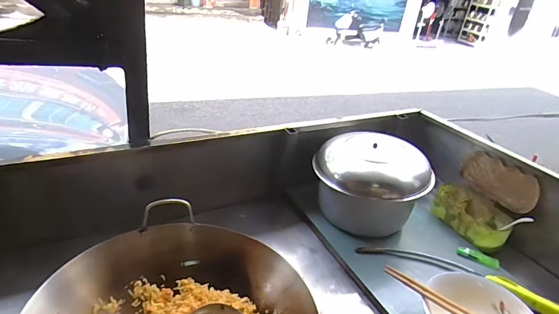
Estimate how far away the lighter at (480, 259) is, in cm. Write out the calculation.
Edges: (457, 248), (500, 266)
True size ≈ 9.6 cm
Size in pixels = √((500 − 457)² + (266 − 248)²) = 47 px
Focal length ≈ 370 px
Distance from the camera = focal length × true size ÷ size in pixels = 370 × 9.6 ÷ 47 = 75.6 cm
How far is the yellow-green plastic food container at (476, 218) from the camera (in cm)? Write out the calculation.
Edges: (436, 189), (506, 241)
True size ≈ 19.9 cm
Size in pixels = √((506 − 436)² + (241 − 189)²) = 87 px
Distance from the camera = focal length × true size ÷ size in pixels = 370 × 19.9 ÷ 87 = 84.6 cm
